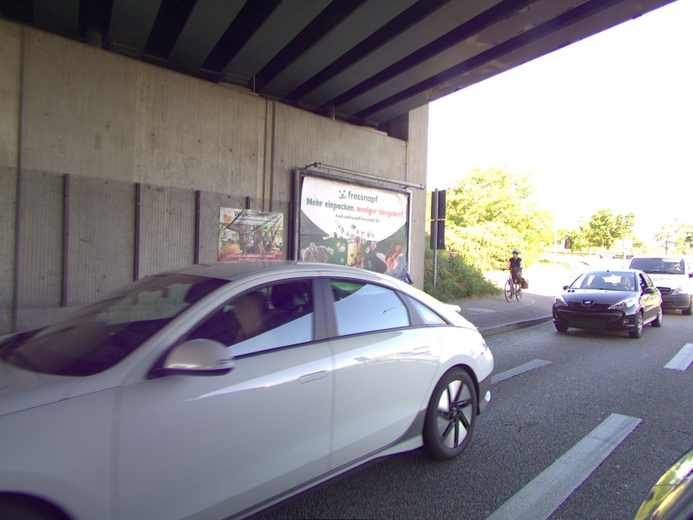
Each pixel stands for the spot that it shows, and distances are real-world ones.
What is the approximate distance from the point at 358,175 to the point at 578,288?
5.73 meters

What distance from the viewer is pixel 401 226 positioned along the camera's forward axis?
38.2ft

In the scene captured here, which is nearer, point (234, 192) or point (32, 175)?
point (32, 175)

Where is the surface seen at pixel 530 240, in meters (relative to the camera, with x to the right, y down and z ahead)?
(21.89, -2.25, 51.73)

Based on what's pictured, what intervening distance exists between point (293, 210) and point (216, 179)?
182cm

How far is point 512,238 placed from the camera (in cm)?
4948

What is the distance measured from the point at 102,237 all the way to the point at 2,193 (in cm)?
141

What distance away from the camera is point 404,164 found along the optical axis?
1186 centimetres

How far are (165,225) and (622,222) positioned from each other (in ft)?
185

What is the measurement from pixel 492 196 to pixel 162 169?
55.8 meters

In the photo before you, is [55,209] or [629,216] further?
[629,216]

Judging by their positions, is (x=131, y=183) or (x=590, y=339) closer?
(x=131, y=183)

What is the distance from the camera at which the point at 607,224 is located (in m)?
52.0

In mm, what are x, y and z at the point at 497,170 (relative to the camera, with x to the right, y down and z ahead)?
(20902, -12039, 60206)

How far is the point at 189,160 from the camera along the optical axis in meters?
7.89

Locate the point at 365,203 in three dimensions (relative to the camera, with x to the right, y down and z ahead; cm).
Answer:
(48, -137, 1078)

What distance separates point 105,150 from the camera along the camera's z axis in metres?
6.98

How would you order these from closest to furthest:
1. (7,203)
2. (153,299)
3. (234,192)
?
1. (153,299)
2. (7,203)
3. (234,192)

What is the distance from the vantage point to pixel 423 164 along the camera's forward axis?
12.4 meters

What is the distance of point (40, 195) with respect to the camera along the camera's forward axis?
6.39m

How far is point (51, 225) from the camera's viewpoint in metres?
6.50

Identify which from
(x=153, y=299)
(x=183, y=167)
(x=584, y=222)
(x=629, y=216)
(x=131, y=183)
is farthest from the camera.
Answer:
(x=584, y=222)

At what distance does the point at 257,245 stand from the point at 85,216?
3141 mm
